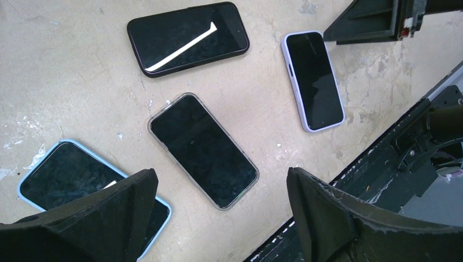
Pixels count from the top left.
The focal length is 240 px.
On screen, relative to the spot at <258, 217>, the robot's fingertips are higher.
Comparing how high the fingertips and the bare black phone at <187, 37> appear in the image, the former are lower.
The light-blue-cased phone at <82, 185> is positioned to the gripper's left.
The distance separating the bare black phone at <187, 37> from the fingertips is 0.221 meters.
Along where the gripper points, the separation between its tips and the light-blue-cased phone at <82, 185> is 0.048 meters.
